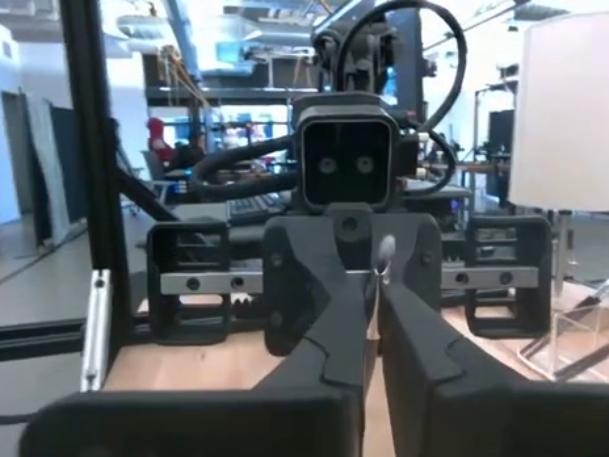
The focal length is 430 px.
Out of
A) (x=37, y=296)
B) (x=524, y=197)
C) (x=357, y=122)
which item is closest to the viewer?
(x=357, y=122)

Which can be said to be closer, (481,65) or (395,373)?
(395,373)

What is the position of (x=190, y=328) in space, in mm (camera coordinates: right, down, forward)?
(-56, 50, 214)

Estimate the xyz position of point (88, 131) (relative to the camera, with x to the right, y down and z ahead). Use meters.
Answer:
(-0.256, -0.115, 0.521)

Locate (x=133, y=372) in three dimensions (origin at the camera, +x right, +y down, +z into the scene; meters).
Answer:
(-0.199, 0.168, 0.509)

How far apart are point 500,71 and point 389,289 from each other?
17.702ft

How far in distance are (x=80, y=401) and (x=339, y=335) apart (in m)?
0.05

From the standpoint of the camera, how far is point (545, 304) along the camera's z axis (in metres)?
0.19

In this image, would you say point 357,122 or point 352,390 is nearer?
point 352,390

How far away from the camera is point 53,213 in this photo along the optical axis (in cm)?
459.4

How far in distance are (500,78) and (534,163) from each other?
4866 millimetres

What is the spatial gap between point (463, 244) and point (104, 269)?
0.48 metres

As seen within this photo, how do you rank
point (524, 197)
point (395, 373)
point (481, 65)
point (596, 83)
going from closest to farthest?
point (395, 373) → point (596, 83) → point (524, 197) → point (481, 65)

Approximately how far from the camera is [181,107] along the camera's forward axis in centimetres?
490.2

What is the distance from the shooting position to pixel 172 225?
20.6cm

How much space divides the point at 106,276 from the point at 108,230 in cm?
5.7

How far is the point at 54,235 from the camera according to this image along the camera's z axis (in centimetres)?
458.3

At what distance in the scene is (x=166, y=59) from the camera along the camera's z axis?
4766mm

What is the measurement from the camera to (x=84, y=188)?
534 mm

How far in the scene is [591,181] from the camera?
528 mm

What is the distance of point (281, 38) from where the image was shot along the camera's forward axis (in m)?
4.95

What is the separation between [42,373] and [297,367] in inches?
23.15

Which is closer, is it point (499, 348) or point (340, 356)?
point (340, 356)
